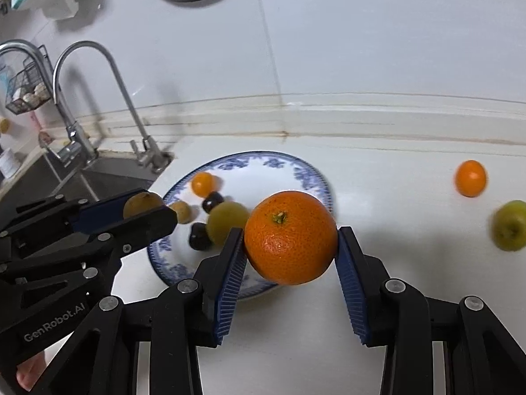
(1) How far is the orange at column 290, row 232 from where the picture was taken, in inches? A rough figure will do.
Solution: About 4 in.
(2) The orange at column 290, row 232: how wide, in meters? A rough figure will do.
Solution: About 0.04 m.
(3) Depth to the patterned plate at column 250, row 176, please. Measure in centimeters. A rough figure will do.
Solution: About 36 cm.
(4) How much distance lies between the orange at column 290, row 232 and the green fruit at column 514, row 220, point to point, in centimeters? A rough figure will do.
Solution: About 22 cm.
